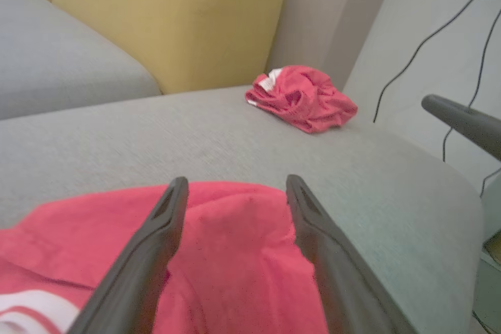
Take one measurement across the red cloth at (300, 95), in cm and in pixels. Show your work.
Real size ≈ 17.5 cm
Opposite edges: (261, 75), (348, 120)
Size in the image = √((348 - 261)² + (120 - 75)²) = 98 px
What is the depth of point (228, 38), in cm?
59.3
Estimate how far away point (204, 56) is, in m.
0.588
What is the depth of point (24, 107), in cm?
41.8
